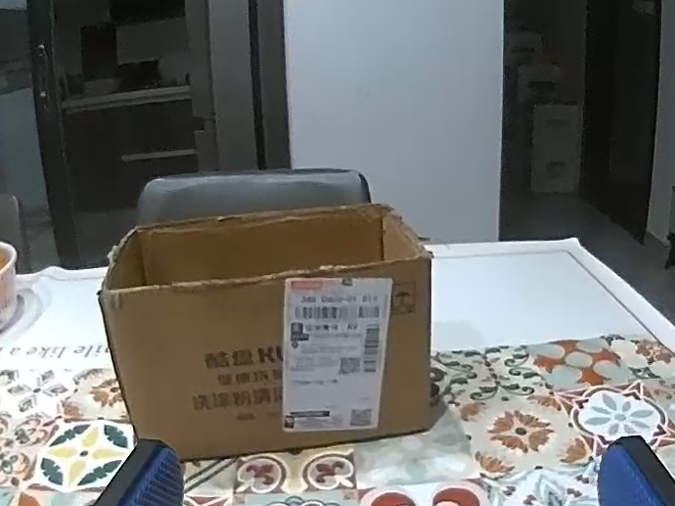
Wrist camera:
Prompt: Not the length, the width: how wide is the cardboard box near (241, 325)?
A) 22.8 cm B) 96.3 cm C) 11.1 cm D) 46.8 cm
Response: A) 22.8 cm

